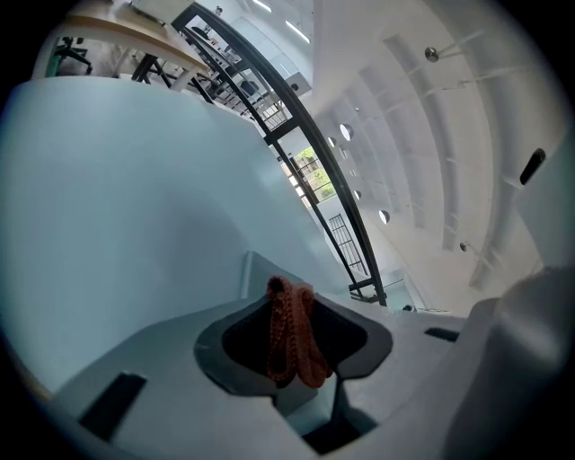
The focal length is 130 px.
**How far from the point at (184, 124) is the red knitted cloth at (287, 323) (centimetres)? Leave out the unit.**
32.5

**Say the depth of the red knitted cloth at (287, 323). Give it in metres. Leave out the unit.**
0.076

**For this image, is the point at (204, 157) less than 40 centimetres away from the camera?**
yes

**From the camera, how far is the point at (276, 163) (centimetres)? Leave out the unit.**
61.0

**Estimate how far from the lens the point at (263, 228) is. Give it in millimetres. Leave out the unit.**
270

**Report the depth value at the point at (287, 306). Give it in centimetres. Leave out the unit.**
7.9

